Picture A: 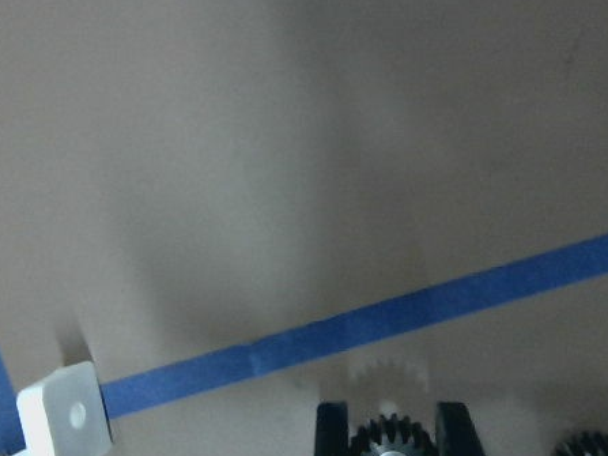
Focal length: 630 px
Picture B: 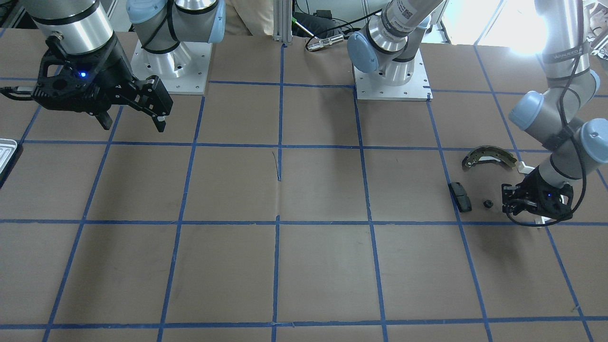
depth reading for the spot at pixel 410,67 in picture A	15.8 cm
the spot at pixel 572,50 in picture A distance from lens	15.3 cm
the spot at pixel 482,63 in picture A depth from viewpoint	15.6 cm
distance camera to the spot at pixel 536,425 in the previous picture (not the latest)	16.6 cm
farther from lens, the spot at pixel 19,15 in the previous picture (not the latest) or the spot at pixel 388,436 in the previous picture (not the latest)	The spot at pixel 19,15 in the previous picture (not the latest)
